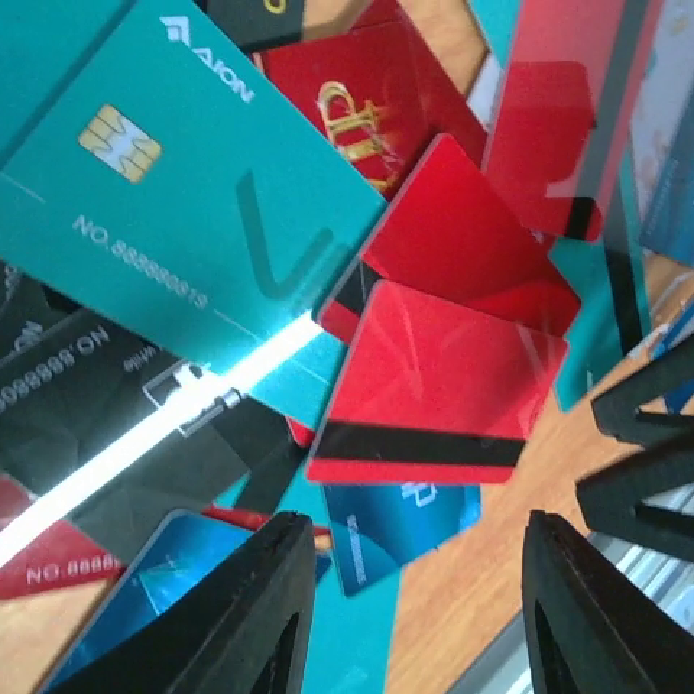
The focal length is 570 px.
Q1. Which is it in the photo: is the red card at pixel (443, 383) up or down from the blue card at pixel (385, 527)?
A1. up

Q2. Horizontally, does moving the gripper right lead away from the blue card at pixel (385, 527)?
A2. yes

